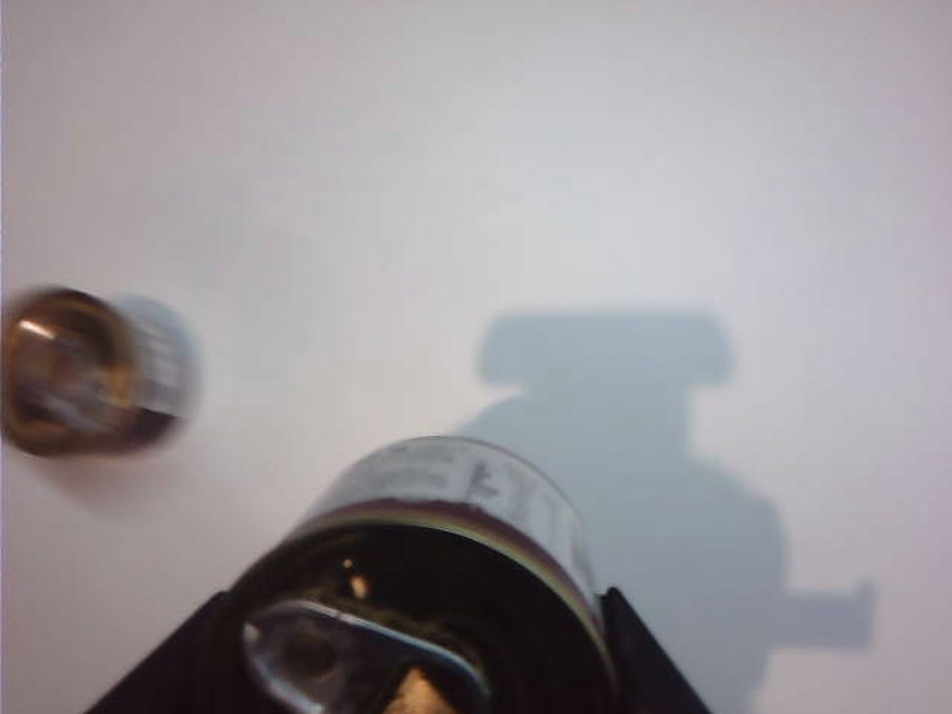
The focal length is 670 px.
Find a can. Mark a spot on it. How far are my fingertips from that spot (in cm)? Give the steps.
Where the fingertips would meet: at (421, 618), depth ≈ 9.6 cm
Can: at (88, 372), depth ≈ 21.8 cm
Forward = object depth - fingertip depth = 21.8 - 9.6 = 12.2 cm
Right of the fingertips ≈ -11.8 cm
Down from the fingertips ≈ -3.1 cm
Distance = √(forward² + right² + down²) = √(12.2² + (-11.8)² + (-3.1)²) = 17.3 cm
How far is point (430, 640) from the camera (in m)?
0.079
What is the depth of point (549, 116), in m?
0.252
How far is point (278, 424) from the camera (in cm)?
24.7
